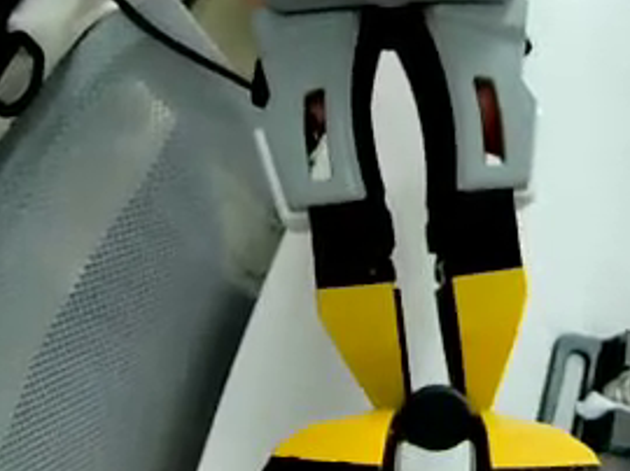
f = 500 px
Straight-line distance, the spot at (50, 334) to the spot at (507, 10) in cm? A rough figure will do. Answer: Roughly 27 centimeters.
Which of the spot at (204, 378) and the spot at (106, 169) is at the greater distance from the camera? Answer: My answer is the spot at (204, 378).
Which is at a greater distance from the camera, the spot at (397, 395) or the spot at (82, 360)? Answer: The spot at (82, 360), by depth.
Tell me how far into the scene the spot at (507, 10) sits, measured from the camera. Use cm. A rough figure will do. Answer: About 13 centimeters.
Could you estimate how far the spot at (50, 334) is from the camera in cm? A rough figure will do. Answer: Roughly 25 centimeters.
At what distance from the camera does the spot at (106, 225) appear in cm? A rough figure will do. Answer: The spot at (106, 225) sits about 27 centimeters away.
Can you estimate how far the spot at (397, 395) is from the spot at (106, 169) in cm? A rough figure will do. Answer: That's roughly 21 centimeters.
